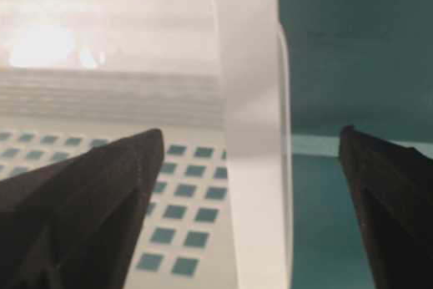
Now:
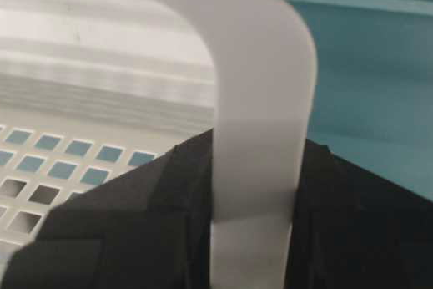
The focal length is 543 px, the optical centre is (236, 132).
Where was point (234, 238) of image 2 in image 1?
out of view
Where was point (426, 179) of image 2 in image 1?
out of view
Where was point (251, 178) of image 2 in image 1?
out of view
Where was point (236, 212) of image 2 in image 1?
out of view
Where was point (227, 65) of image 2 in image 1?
moved
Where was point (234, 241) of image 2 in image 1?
out of view
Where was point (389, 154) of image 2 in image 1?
out of view
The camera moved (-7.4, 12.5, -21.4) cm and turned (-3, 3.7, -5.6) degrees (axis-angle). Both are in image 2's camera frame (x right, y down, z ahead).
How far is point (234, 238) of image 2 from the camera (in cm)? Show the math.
Match in image 1: out of view, so can't triangulate
Depth by eye ≈ 12.7 cm
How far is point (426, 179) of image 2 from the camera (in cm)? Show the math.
Match in image 1: out of view, so can't triangulate
Depth by eye ≈ 59.5 cm
